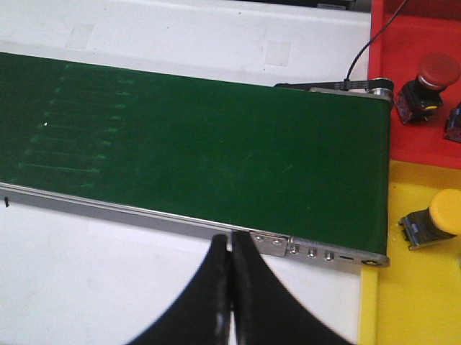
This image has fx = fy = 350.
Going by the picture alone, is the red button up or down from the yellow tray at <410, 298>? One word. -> up
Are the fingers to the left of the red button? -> yes
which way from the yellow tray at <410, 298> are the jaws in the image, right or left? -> left
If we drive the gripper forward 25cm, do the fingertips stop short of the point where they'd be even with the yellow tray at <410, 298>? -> no
